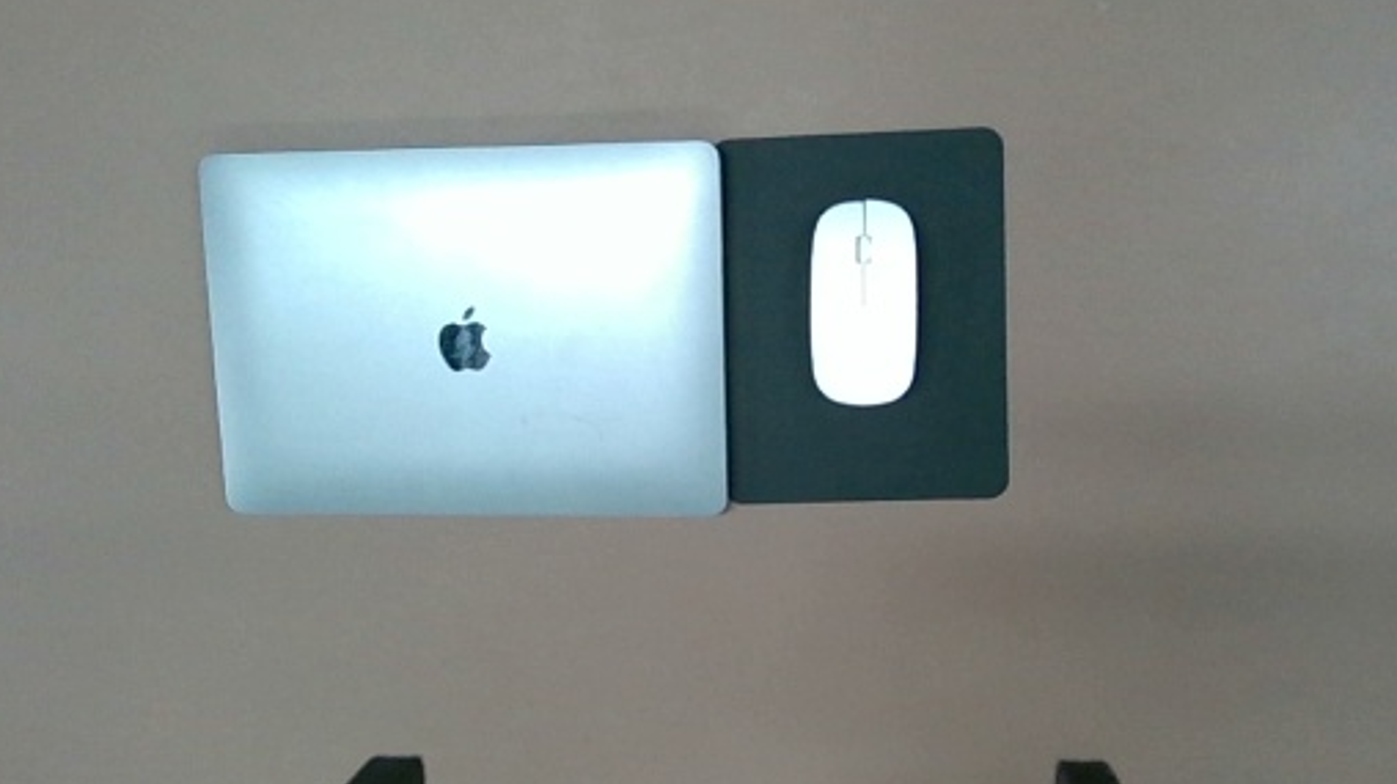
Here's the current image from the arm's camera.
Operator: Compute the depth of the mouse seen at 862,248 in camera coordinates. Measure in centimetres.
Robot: 58.8 cm.
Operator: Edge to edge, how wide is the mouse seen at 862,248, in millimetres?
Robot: Roughly 58 mm.
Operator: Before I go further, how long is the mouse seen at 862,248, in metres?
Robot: I'd put the mouse seen at 862,248 at 0.115 m.
